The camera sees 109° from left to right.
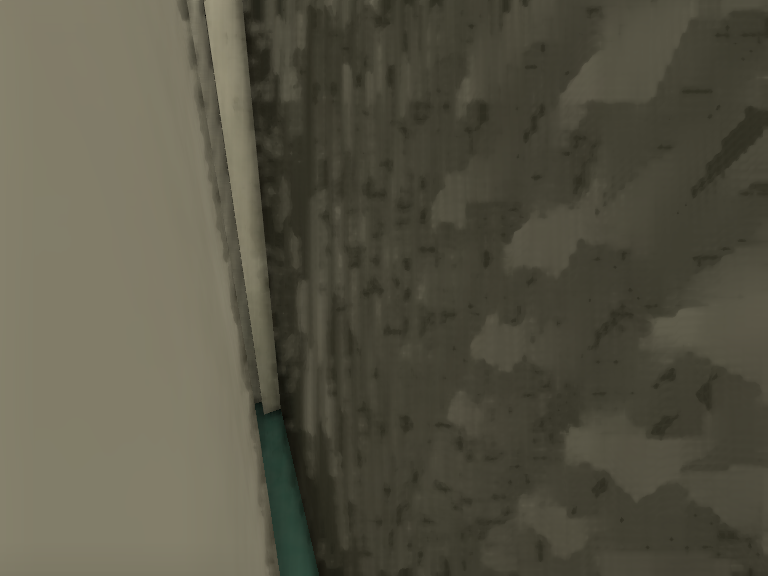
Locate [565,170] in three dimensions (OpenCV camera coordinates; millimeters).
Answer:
(52, -34, 79)

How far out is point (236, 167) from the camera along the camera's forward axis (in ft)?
2.304

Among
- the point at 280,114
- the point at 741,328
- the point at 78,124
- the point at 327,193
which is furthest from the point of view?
the point at 280,114

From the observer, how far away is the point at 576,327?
0.083 metres

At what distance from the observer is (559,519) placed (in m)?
0.097

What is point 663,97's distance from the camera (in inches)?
2.37

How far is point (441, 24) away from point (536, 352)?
134 millimetres

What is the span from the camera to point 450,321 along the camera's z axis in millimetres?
133

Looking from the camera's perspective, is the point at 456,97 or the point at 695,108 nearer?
the point at 695,108

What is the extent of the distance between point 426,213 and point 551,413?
3.85 inches

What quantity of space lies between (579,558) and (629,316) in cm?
8.6

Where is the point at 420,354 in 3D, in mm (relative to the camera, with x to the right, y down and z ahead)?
(21, 39, 160)

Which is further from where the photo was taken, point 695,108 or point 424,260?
point 424,260

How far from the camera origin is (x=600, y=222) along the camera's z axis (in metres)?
0.074

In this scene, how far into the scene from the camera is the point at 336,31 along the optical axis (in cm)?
19.8

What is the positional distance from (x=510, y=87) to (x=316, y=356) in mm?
392

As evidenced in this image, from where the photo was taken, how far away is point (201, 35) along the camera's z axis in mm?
608

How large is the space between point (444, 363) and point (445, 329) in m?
0.019

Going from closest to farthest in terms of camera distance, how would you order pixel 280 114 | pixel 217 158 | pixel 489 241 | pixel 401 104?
1. pixel 489 241
2. pixel 401 104
3. pixel 280 114
4. pixel 217 158

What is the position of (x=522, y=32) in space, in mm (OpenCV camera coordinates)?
(42, -78, 84)

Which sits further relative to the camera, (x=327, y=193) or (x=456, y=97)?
(x=327, y=193)

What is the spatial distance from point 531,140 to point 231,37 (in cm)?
78.5

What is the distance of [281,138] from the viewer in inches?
16.36
